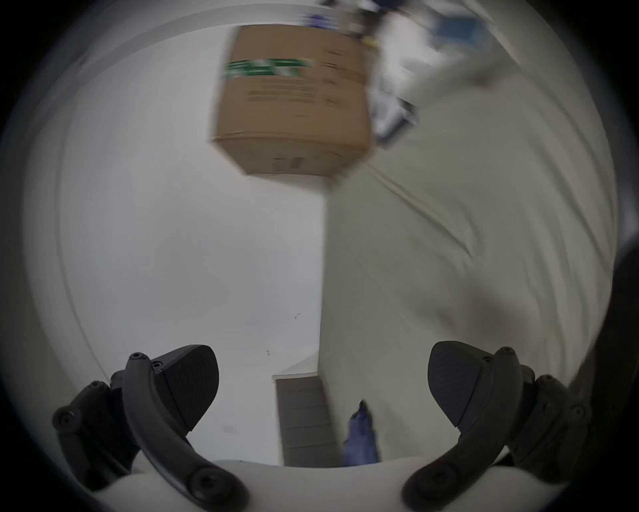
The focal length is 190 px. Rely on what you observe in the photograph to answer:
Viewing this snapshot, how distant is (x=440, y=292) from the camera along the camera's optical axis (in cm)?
31.5

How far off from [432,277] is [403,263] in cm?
9.8

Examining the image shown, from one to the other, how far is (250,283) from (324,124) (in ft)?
3.25

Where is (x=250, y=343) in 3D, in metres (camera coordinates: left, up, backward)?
(0.509, -0.646, -1.257)

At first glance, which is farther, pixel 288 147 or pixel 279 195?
pixel 279 195

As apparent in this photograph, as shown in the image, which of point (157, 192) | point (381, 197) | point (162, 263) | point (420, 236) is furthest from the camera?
point (162, 263)

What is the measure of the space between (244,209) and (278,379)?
4.300 ft

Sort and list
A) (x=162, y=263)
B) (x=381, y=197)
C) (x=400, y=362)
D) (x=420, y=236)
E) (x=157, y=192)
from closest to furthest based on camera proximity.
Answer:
(x=420, y=236), (x=400, y=362), (x=381, y=197), (x=157, y=192), (x=162, y=263)

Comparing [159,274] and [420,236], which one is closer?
[420,236]

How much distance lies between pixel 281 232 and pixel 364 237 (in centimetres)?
63.5

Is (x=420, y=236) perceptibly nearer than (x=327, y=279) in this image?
Yes

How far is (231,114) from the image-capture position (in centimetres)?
40.3

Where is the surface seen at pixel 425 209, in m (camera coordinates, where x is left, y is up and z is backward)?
(-0.222, 0.099, -0.349)

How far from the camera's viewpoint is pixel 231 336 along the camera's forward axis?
1.21 m

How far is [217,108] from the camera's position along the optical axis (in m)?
0.39

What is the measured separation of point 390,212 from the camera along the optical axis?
478 millimetres

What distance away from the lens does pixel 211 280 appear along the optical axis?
1092 millimetres

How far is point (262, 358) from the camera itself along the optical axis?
1313 millimetres

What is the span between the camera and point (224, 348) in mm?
1222

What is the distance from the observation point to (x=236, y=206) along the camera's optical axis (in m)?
1.03

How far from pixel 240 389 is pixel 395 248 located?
1.77 m

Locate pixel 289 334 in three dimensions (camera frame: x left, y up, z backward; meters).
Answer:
(0.219, -0.572, -1.305)

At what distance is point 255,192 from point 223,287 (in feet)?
2.08
